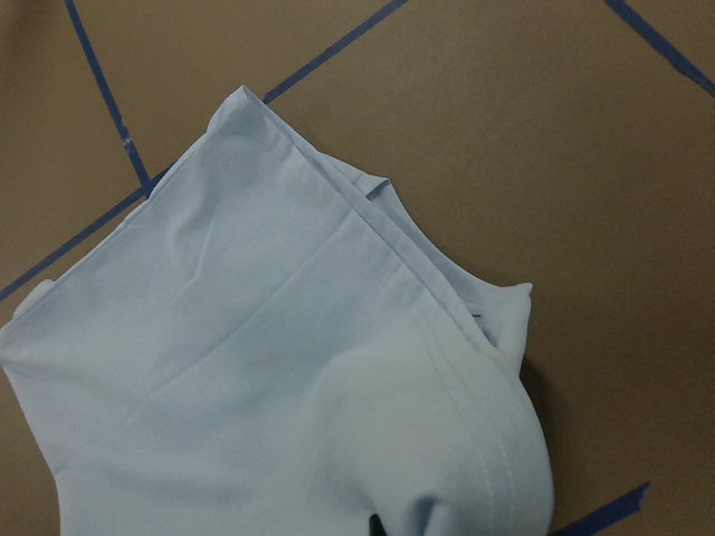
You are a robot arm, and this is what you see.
Which is farther from the spot the photo was taken from, the spot at (x=49, y=359) or the spot at (x=602, y=382)?
The spot at (x=49, y=359).
Which is farther from the spot the photo was taken from, the spot at (x=270, y=70) or the spot at (x=540, y=235)?
The spot at (x=270, y=70).
Which is farther from the spot the photo was taken from, the spot at (x=307, y=303) or the spot at (x=104, y=112)?
The spot at (x=104, y=112).
